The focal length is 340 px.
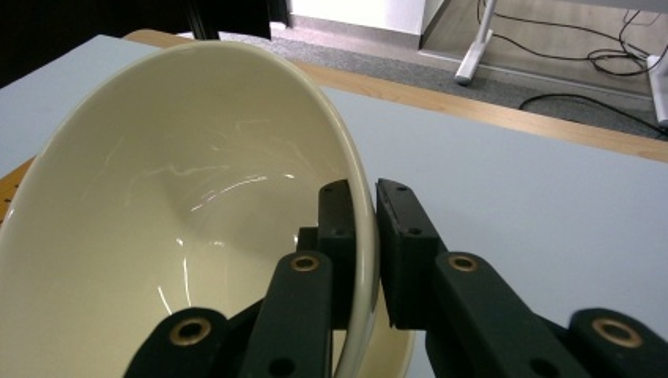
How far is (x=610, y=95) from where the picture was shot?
4.812 feet

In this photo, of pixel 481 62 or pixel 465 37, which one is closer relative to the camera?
pixel 481 62

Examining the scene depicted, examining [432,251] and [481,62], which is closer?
[432,251]

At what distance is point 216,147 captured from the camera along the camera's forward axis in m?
0.181

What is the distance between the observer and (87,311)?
15.6 cm

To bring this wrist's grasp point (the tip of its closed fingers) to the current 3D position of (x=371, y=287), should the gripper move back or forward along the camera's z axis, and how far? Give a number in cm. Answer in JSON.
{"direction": "back", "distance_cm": 3.6}

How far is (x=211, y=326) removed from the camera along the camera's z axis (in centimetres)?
5.7

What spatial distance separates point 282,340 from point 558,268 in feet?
0.871

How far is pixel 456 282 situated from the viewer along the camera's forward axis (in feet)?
0.208

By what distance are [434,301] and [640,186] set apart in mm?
332

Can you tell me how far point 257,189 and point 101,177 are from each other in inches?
3.00

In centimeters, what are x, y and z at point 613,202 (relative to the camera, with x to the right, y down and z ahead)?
(23.6, 1.2, 28.6)

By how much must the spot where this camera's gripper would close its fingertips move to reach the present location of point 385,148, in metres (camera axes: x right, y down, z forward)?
(0.042, -0.046, 0.227)

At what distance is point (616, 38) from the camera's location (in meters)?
1.759

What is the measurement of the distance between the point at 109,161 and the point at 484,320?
0.594 ft

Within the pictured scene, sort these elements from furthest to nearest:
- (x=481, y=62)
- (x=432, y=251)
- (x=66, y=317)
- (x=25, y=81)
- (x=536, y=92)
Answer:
(x=481, y=62)
(x=536, y=92)
(x=25, y=81)
(x=66, y=317)
(x=432, y=251)

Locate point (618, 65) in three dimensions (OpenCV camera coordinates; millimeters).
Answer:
(1348, -584, 1609)

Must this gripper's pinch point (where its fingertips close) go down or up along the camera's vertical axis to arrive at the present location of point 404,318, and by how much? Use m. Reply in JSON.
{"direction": "down", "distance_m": 0.023}

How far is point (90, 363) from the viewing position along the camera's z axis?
0.141 m

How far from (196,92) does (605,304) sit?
0.290 meters

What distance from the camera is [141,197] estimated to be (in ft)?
0.586

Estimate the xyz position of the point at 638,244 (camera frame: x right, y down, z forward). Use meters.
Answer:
(0.233, 0.043, 0.260)

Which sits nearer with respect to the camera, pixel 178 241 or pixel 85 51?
pixel 178 241

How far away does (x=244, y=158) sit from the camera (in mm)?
183

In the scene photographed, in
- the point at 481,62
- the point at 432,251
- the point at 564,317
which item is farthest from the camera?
the point at 481,62

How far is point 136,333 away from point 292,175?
0.353 ft

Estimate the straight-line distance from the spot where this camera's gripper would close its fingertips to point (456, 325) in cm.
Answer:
5.7
